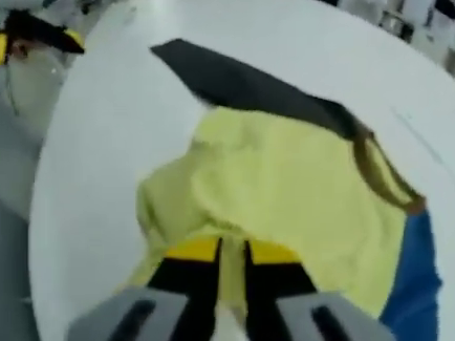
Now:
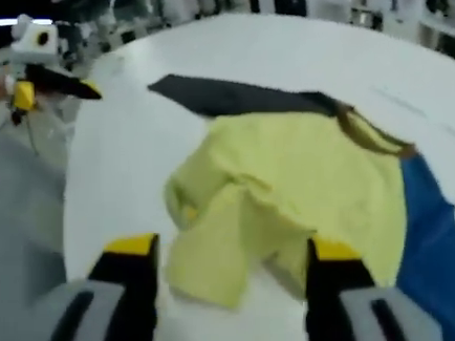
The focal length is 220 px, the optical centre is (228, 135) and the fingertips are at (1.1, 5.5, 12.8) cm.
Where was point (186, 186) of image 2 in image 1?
[157, 204]
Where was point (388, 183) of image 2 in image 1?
[386, 241]
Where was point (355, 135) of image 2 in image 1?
[368, 172]
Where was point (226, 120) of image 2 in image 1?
[227, 113]
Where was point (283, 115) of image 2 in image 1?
[293, 124]
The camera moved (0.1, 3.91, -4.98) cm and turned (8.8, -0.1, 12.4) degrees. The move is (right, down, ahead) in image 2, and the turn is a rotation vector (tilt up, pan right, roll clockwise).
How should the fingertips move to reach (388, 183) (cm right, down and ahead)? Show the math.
Match in image 1: (386, 241)
Lens distortion: too large to triangulate
Estimated depth ≈ 19.3 cm
Right of the camera ≈ 17.7 cm
Down from the camera ≈ 5.3 cm
From the fingertips = (right, down, depth) − fingertips = (17.7, 5.3, 19.3) − (1.1, 5.5, 12.8) = (16.6, -0.2, 6.5) cm
Between the fingers? no
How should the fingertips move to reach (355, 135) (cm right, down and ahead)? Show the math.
Match in image 1: (368, 172)
Lens distortion: large, but it has little effect on this depth
Corrected for the turn = (368, 172) rotated by (-8.8, 0.1, -12.4) degrees = (381, 175)
Disparity in y = 175 − 135 = 40 px
Pixels from centre = 175 − 135 = 40 px
Depth = (focal length × move down − pixels from centre × move ahead) ÷ disparity = (220 × 3.91 − 40 × (-4.98)) ÷ 40 = (860.2 − (-199.2)) ÷ 40 = 1059.4 ÷ 40 = 26.5 cm
Right of the camera ≈ 17.4 cm
Down from the camera ≈ 0.1 cm
From the fingertips = (right, down, depth) − fingertips = (17.4, 0.1, 26.5) − (1.1, 5.5, 12.8) = (16.3, -5.4, 13.7) cm
Between the fingers? no
